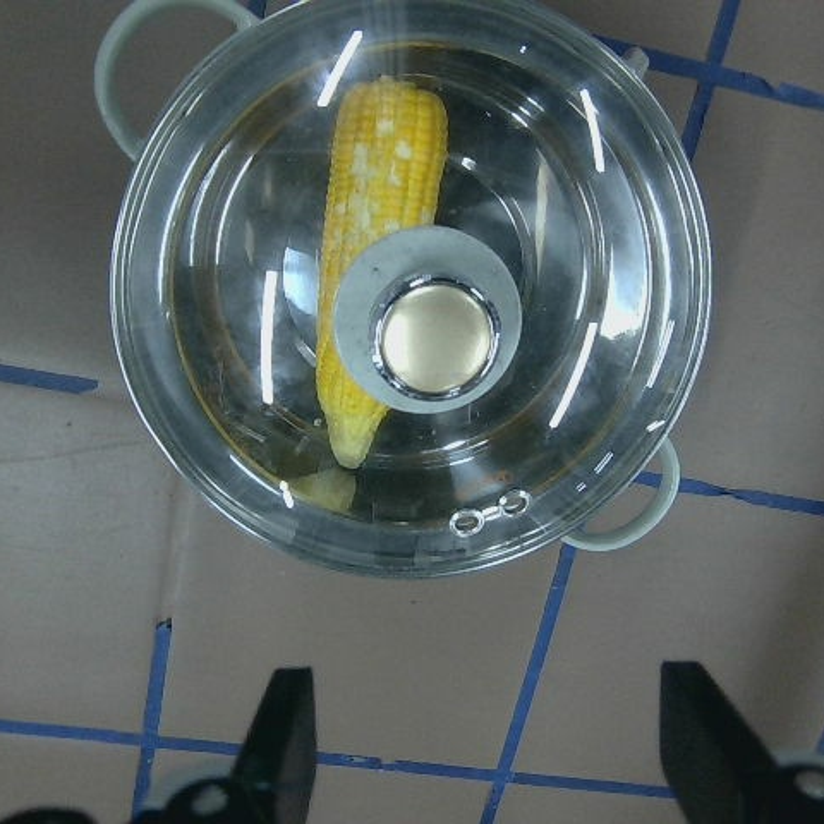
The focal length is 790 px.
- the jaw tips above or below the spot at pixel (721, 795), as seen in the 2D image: above
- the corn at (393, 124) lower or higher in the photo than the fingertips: higher
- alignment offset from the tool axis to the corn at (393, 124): left 0.026 metres and up 0.163 metres
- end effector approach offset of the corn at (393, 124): 0.192 metres
